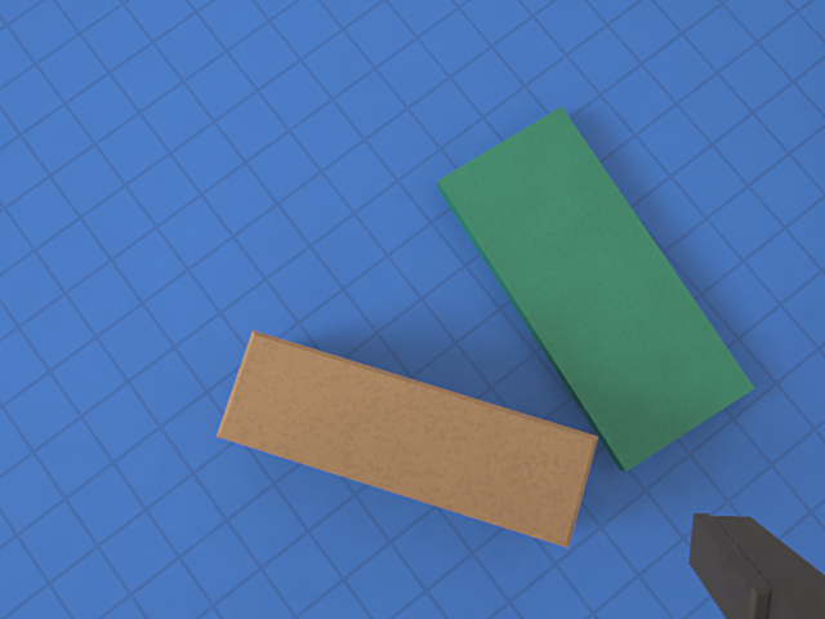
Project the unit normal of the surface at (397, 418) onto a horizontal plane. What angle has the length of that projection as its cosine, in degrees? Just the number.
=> 90
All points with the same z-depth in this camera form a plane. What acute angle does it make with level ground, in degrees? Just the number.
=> 9
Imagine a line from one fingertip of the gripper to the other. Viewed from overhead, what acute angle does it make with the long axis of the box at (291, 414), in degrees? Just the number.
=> 16
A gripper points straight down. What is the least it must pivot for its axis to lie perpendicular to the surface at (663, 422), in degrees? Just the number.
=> 0
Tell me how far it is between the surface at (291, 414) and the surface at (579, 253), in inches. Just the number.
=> 3
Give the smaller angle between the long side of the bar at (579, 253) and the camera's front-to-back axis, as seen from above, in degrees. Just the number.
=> 29
